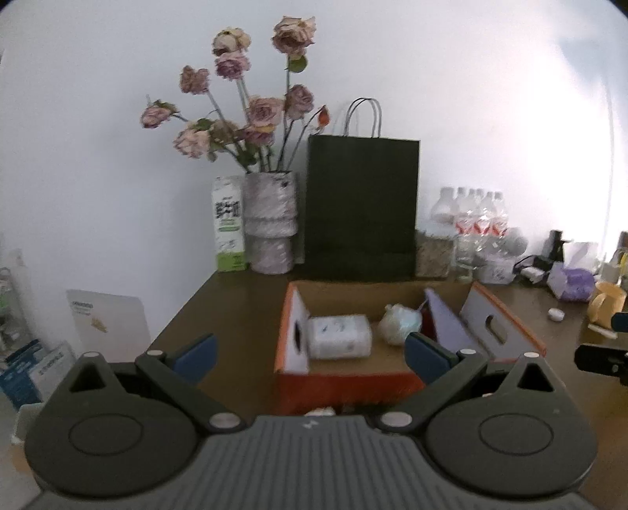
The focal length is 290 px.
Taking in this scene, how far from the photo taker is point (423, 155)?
69.3cm

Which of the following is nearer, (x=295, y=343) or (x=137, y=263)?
(x=295, y=343)

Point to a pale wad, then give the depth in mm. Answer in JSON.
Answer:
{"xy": [399, 324], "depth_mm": 395}

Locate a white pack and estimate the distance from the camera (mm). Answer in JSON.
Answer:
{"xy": [340, 336], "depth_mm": 380}

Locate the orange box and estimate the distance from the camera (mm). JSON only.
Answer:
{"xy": [345, 387], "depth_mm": 267}

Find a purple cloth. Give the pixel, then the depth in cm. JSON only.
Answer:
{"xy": [444, 319], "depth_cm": 42.0}

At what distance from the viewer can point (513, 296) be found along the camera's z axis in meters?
0.574

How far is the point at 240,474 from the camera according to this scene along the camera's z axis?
0.041 metres

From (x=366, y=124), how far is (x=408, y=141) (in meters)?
0.149

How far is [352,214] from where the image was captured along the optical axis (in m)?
0.644

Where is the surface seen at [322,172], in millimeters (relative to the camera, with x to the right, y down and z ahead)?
(25, -198, 623)

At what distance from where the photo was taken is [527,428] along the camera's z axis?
4.5 cm

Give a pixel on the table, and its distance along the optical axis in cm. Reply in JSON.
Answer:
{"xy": [236, 314], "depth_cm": 51.7}

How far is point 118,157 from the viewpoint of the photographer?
730mm

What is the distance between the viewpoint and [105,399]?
0.182 ft

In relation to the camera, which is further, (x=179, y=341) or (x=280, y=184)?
(x=280, y=184)

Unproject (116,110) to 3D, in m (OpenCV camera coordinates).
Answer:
(-0.613, -0.479, 0.679)

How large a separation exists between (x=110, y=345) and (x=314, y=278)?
0.920m

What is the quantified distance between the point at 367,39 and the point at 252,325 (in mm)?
745

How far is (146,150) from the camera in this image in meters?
0.723

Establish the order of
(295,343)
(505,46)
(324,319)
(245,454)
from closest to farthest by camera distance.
(245,454) < (295,343) < (324,319) < (505,46)

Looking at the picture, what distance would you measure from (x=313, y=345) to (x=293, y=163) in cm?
49.1
